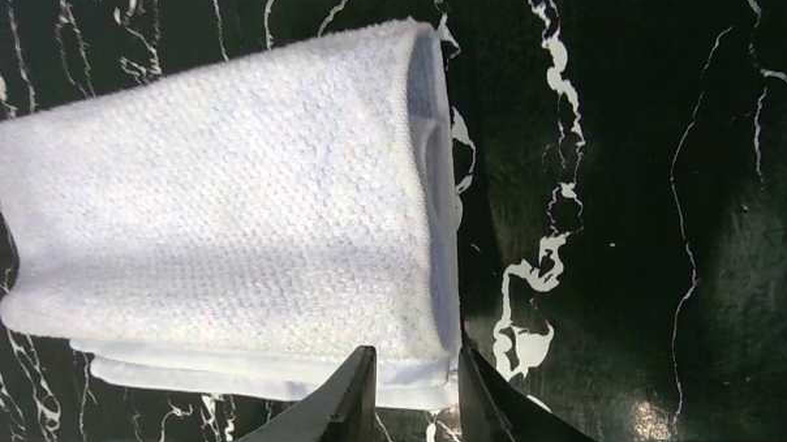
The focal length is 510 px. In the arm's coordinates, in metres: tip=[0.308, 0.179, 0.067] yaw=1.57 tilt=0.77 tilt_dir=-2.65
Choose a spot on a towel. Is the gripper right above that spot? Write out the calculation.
Towel: pixel (229, 223)
Spot straight below the gripper: (453, 333)
Error right in the image ≈ -0.094 m
Error up in the image ≈ 0.035 m
Image right, in the arm's axes = (cos(yaw), sin(yaw)) = (cos(1.57), sin(1.57)) = (0.001, 1.000)
Image up, in the arm's axes = (-sin(yaw), cos(yaw)) = (-1.000, 0.001)
Move = error right · image right + error up · image up = -0.094 · (0.001, 1.000) + 0.035 · (-1.000, 0.001) = (-0.035, -0.094) m
New position = tip + move = (0.308, 0.179) + (-0.035, -0.094) = (0.273, 0.085) m
Length of the move = √((-0.035)² + (-0.094)²) = 0.100 m
Lined up (within 0.02 m)? 0.100 ≥ 0.02, so no
